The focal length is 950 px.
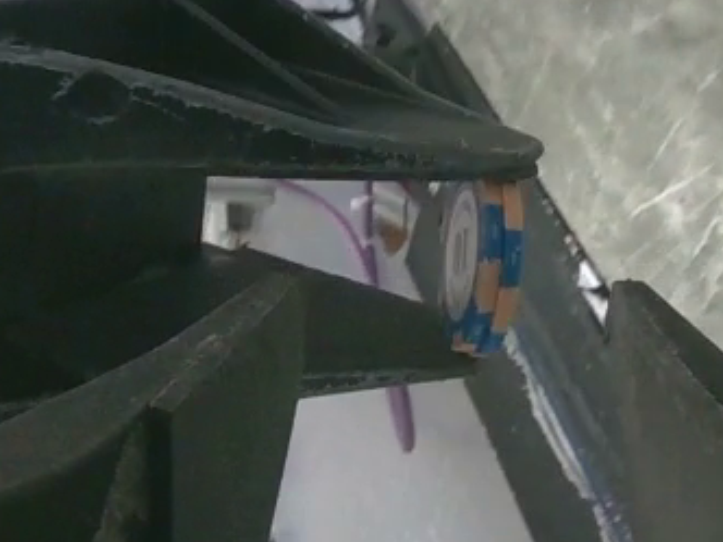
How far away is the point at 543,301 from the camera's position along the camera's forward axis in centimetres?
42.8

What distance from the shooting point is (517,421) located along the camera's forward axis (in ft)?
1.445

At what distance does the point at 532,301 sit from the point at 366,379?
0.260 m

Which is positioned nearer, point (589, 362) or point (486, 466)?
point (589, 362)

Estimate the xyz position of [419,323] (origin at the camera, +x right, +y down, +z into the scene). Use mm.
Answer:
(13, 11, 205)

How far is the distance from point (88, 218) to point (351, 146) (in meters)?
0.063

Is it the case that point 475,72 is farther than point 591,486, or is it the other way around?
point 475,72

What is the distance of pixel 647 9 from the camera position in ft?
1.159

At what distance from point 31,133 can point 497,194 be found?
79 millimetres

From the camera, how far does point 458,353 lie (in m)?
0.195

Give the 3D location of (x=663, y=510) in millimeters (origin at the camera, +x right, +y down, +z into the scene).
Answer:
(31, 25, 97)

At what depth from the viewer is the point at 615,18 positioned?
0.376 m

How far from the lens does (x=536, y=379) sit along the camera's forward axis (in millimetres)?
426

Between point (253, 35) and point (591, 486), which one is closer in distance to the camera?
point (253, 35)

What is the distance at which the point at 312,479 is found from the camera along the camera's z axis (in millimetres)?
765

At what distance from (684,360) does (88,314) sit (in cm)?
13.6

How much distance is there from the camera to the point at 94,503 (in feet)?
0.250

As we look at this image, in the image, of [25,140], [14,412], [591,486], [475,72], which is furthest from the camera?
[475,72]

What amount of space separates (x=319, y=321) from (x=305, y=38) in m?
0.059

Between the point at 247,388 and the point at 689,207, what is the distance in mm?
252

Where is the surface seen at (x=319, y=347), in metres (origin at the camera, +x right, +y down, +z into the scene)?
(-0.008, 0.015, 0.193)

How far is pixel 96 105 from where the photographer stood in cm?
15.2

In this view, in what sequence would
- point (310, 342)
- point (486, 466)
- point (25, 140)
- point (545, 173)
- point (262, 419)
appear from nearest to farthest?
point (262, 419)
point (25, 140)
point (310, 342)
point (545, 173)
point (486, 466)
